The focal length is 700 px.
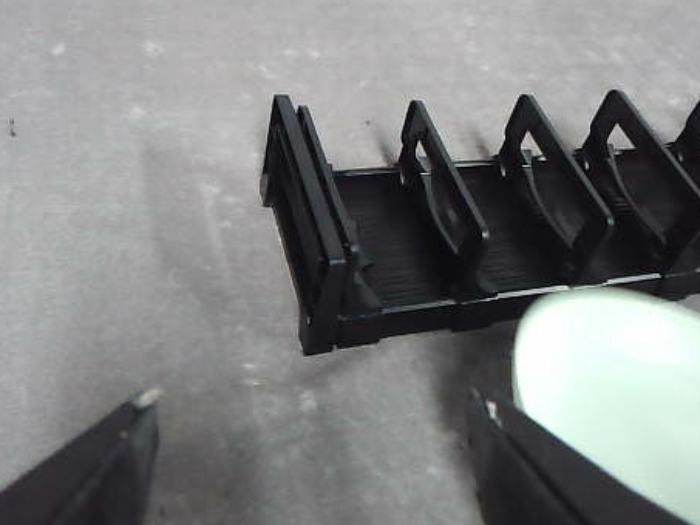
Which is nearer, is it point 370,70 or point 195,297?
point 195,297

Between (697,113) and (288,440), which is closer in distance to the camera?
(288,440)

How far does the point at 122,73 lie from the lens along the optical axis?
47.8cm

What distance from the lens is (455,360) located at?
1.265 ft

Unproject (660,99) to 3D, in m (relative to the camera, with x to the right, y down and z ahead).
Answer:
(0.248, -0.131, 0.575)

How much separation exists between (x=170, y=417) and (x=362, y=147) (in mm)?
230

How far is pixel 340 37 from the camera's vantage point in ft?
1.808

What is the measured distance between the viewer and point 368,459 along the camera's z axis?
34.1 centimetres

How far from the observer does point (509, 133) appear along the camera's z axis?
444 mm

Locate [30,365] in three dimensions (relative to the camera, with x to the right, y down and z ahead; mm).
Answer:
(-155, 50, 336)

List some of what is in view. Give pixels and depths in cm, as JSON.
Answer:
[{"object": "black dish rack", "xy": [535, 218], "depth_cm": 43.8}, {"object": "worktop", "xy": [42, 178], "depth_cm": 40.8}]

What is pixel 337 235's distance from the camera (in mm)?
322

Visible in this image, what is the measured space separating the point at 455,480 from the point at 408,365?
0.064 metres

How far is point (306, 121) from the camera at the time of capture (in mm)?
367

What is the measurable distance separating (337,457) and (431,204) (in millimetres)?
160

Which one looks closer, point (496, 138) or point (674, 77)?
point (496, 138)

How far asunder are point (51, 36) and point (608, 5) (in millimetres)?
487

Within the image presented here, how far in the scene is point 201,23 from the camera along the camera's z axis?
0.529m
